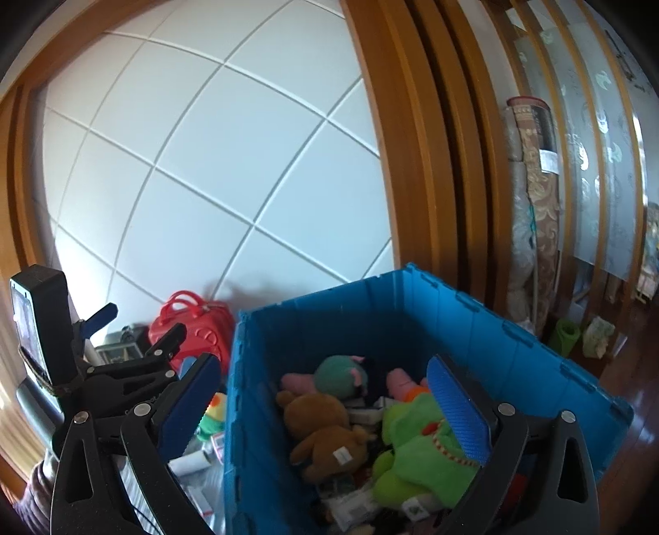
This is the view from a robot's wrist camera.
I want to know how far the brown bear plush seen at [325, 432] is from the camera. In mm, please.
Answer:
356
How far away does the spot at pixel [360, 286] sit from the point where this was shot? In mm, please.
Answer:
570
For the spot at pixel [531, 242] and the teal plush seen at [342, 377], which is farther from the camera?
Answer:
spot at pixel [531, 242]
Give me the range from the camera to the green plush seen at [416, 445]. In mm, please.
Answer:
276
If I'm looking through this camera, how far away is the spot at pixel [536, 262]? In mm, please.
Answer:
779
